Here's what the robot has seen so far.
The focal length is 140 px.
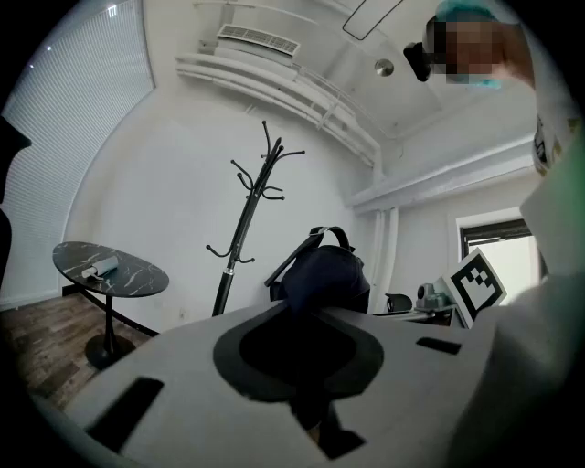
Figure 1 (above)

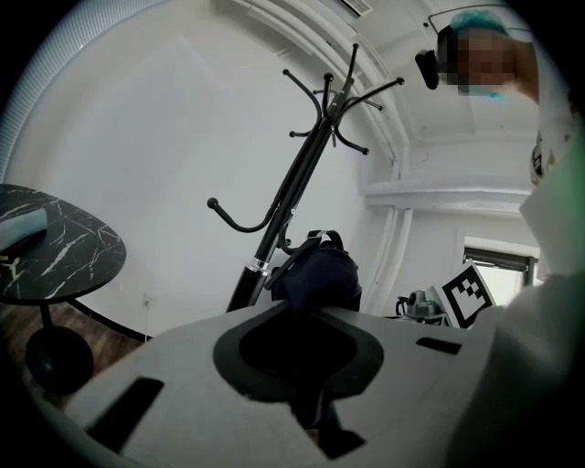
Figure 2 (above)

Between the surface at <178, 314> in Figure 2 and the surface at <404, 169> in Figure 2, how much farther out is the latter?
52.7 cm more distance.
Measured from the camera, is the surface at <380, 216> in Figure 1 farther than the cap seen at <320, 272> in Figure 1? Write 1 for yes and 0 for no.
1
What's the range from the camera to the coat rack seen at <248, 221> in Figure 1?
The depth is 61.4 cm.
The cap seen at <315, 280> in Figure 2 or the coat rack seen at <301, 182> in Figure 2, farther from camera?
The coat rack.
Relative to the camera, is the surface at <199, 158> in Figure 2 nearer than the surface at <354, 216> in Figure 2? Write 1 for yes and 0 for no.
1
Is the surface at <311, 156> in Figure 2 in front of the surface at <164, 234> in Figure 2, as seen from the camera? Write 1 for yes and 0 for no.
1
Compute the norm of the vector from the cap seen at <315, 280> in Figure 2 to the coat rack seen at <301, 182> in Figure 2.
About 21.2 cm apart.
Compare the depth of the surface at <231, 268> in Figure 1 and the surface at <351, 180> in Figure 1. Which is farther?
Probably the surface at <351, 180> in Figure 1.
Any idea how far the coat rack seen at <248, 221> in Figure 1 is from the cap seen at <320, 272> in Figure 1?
Estimated: 56.0 cm.
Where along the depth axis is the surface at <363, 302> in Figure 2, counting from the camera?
I'd estimate 122.0 cm.
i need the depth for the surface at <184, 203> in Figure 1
It's roughly 103.3 cm from the lens.
